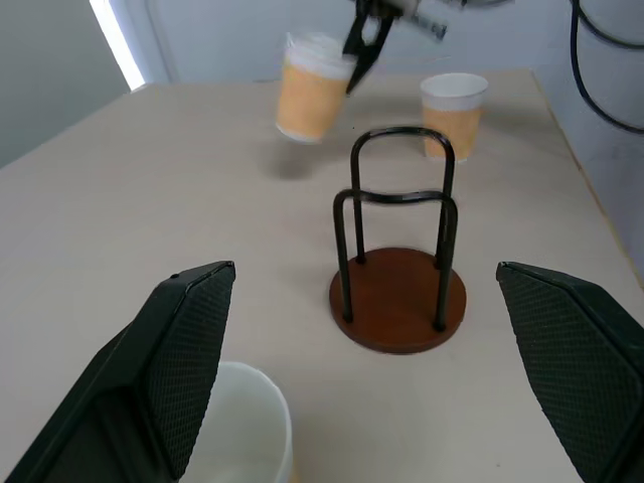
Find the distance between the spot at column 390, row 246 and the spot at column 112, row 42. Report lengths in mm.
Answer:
862 mm
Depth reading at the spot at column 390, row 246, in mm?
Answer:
About 348 mm from the camera.
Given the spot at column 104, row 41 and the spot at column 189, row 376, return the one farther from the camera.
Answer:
The spot at column 104, row 41 is the farther one.
